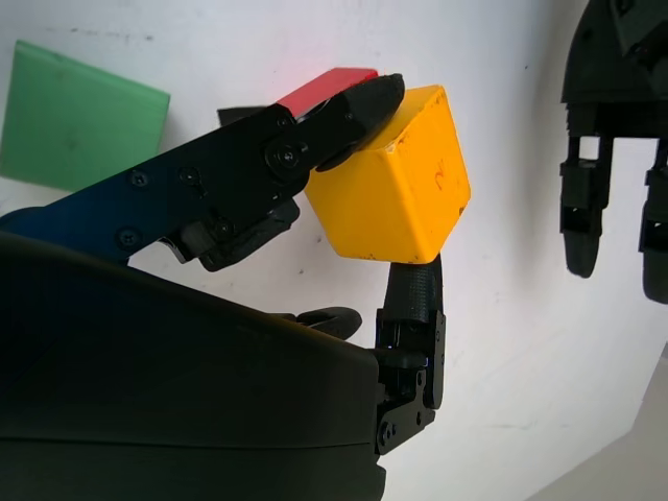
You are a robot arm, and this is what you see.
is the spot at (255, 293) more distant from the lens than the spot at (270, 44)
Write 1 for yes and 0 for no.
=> 1
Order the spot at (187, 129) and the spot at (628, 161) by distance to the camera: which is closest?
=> the spot at (187, 129)
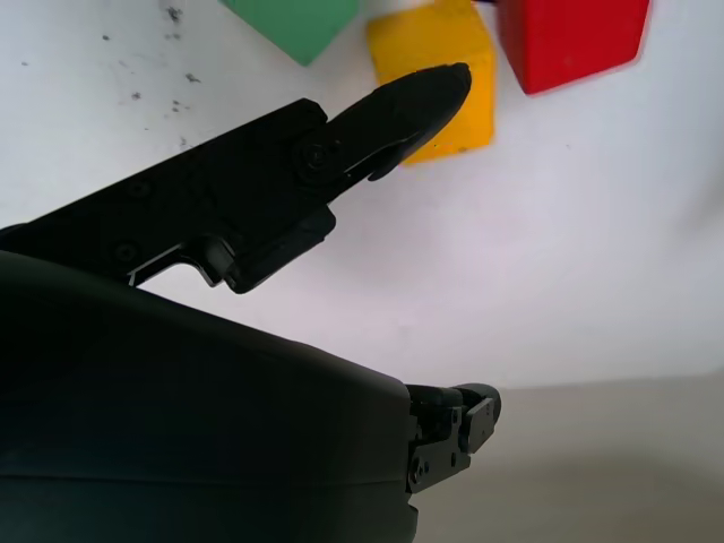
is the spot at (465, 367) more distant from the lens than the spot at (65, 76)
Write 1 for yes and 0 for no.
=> 1
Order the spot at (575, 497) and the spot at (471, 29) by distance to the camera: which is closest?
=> the spot at (471, 29)
